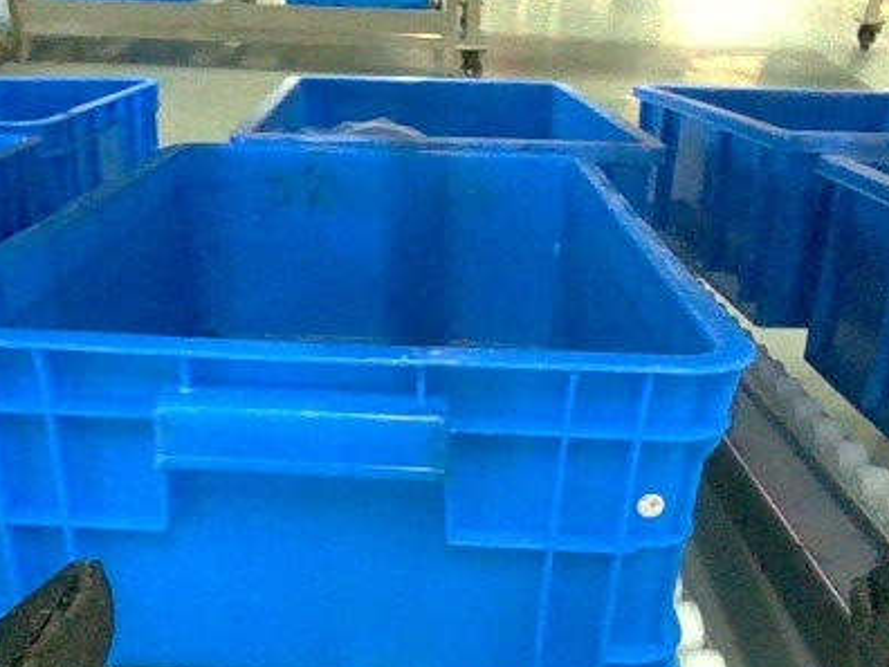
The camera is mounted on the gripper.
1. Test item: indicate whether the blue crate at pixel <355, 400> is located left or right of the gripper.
left
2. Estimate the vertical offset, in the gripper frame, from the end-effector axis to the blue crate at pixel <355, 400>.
9.1 cm down.
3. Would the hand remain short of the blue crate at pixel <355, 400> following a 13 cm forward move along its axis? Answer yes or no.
Yes.
